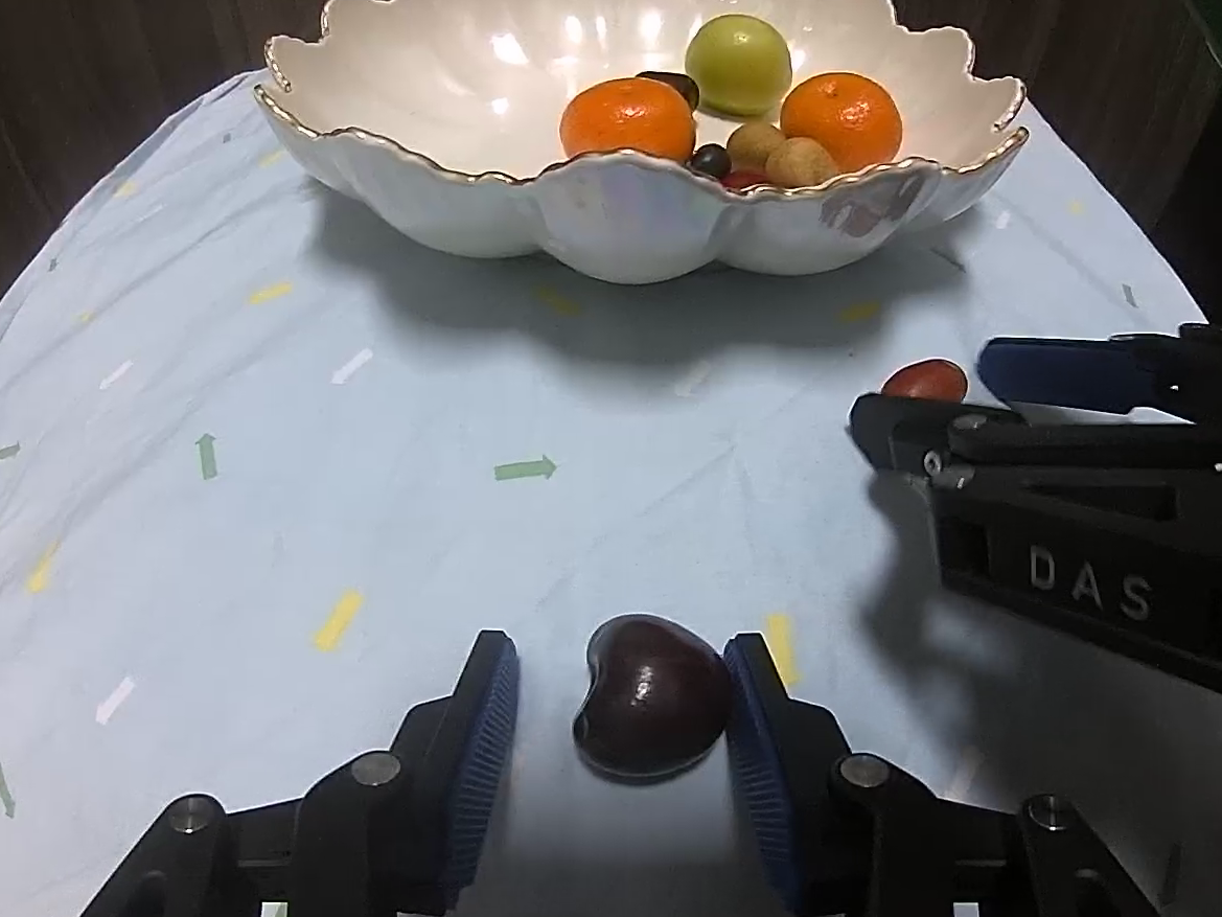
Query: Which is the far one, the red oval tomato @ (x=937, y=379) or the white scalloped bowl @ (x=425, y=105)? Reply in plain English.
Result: Of the pair the red oval tomato @ (x=937, y=379) and the white scalloped bowl @ (x=425, y=105), the one farther out is the white scalloped bowl.
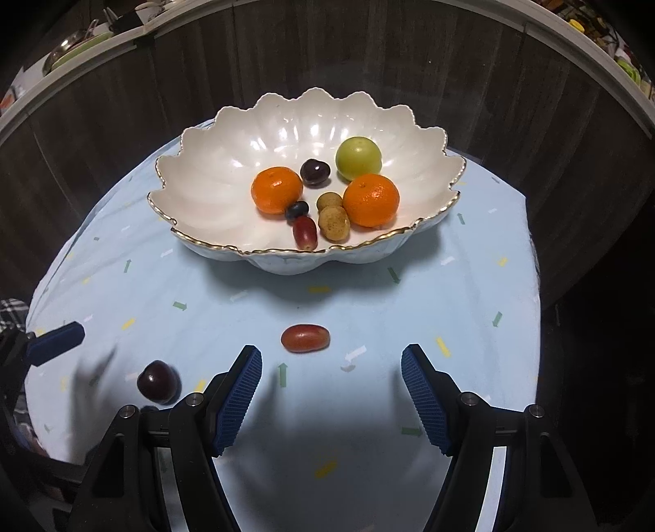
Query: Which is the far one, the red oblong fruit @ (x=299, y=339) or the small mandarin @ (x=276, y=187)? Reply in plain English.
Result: Of the pair the red oblong fruit @ (x=299, y=339) and the small mandarin @ (x=276, y=187), the one farther out is the small mandarin.
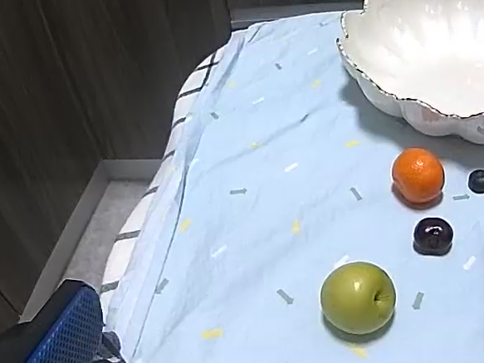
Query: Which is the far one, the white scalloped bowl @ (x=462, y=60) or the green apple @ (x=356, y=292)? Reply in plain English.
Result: Of the pair the white scalloped bowl @ (x=462, y=60) and the green apple @ (x=356, y=292), the one farther out is the white scalloped bowl.
